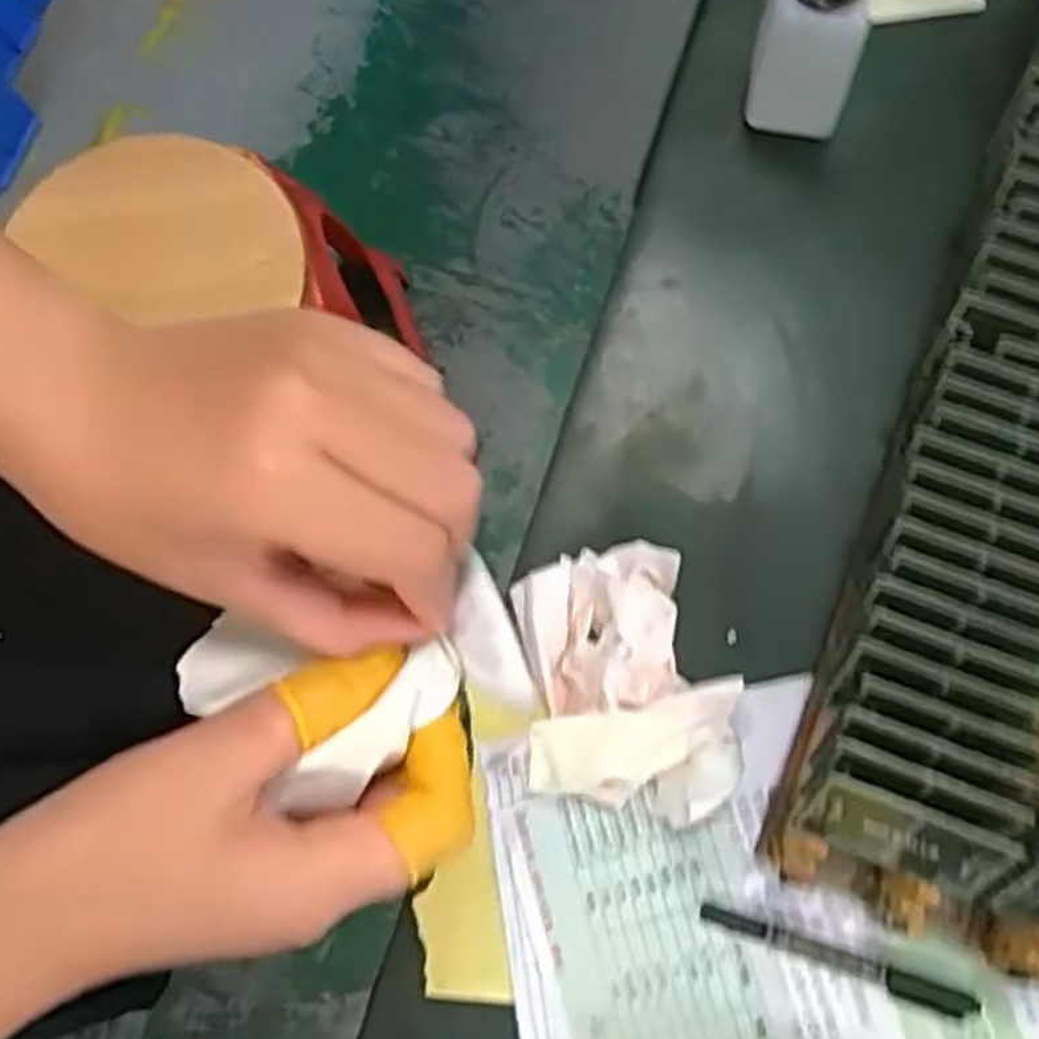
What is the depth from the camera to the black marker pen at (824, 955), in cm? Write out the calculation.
Opposite edges: (702, 902), (979, 1014)
Physical size across the line of sight ≈ 14.8 cm
Apparent size = √((979 − 702)² + (1014 − 902)²) = 299 px
Focal length ≈ 980 px
Depth = focal length × physical size / apparent size = 980 × 14.8 / 299 = 48.5 cm
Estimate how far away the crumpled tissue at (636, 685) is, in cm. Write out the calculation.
Opposite edges: (672, 550), (672, 827)
Physical size across the line of sight ≈ 14.0 cm
Apparent size = 827 − 550 = 277 px
Depth = focal length × physical size / apparent size = 980 × 14.0 / 277 = 49.5 cm
